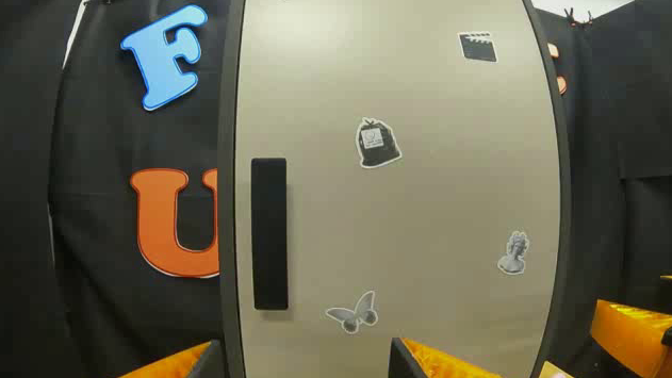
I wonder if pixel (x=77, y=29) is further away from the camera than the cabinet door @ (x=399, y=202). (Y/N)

Y

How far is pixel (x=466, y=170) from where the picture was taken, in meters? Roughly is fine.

about 0.31 meters

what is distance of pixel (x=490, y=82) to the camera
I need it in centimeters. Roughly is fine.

about 32 centimeters

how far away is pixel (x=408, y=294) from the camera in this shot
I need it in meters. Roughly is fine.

about 0.30 meters

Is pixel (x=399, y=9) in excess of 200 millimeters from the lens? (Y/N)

Y

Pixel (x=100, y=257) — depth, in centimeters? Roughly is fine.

about 70 centimeters

